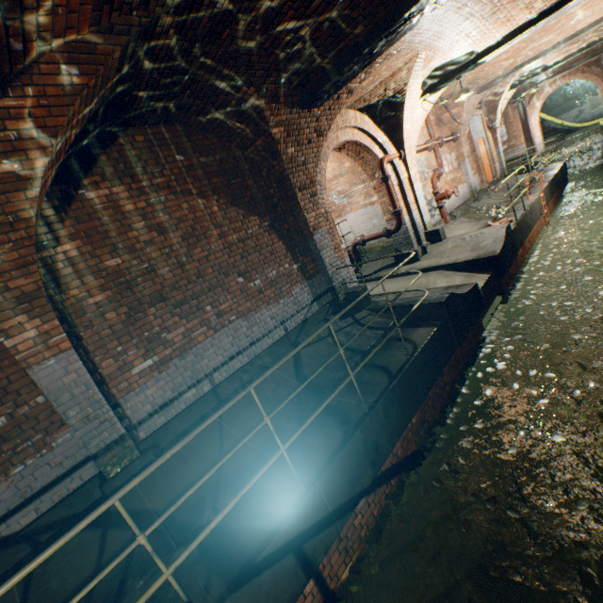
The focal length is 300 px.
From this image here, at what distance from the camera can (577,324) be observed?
1094 cm

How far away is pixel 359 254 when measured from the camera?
12.1 metres

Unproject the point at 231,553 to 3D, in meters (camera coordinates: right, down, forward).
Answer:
(-0.66, 2.36, 2.82)

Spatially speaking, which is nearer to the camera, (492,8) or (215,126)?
(215,126)

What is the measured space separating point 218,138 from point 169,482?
5445mm

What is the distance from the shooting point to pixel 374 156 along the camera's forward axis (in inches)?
347

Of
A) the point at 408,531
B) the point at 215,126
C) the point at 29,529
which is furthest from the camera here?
the point at 215,126

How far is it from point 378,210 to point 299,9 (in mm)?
7724

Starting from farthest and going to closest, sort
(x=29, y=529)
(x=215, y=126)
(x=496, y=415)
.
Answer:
(x=496, y=415) → (x=215, y=126) → (x=29, y=529)

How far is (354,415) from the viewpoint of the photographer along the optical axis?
12.9 ft

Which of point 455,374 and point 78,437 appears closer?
point 78,437

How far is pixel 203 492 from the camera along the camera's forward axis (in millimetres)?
3559

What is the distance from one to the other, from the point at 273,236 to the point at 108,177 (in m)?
2.82

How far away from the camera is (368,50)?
13.8 feet

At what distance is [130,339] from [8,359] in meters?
1.23

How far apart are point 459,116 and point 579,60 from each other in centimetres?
1081

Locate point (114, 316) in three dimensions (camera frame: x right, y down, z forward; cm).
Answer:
(-256, 20, 412)

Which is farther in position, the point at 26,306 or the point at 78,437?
the point at 78,437

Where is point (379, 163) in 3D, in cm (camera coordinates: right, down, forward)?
(222, -394, 861)

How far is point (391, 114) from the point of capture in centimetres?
826

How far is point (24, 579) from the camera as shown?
3084 millimetres

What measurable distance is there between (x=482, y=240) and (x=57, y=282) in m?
9.49

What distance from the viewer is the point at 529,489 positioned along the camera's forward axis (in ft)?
21.4
